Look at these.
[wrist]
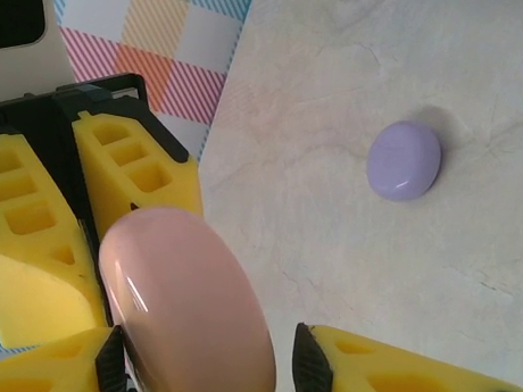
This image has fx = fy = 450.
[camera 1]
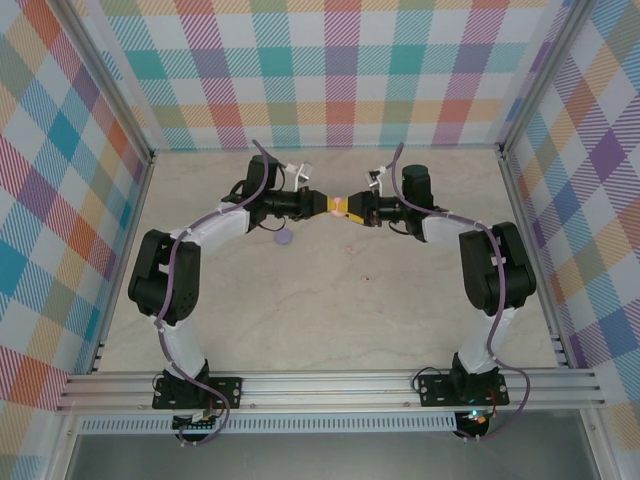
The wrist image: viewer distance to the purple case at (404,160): 25.6 cm
